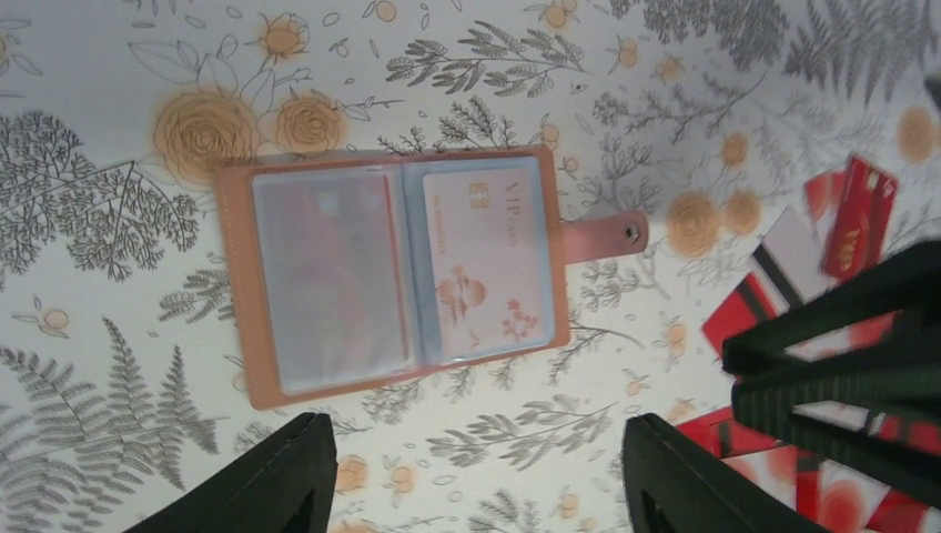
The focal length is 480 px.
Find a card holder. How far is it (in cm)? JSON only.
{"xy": [396, 252], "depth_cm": 21.7}
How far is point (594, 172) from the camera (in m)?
0.26
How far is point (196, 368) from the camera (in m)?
0.20
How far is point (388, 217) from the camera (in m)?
0.21
